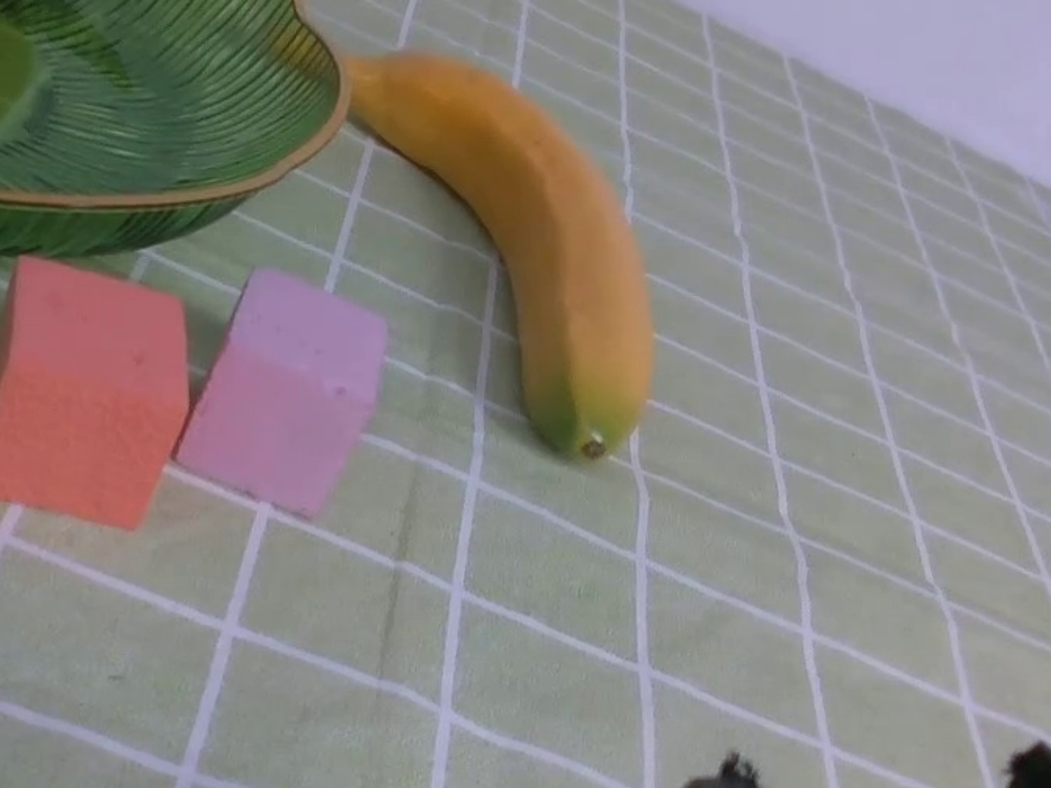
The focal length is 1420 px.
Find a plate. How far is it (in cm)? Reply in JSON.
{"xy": [72, 99], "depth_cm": 40.5}
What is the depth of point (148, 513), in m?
0.297
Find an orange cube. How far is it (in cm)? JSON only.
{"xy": [86, 365], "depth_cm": 26.7}
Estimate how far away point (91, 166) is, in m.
0.380
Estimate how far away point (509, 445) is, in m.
0.369
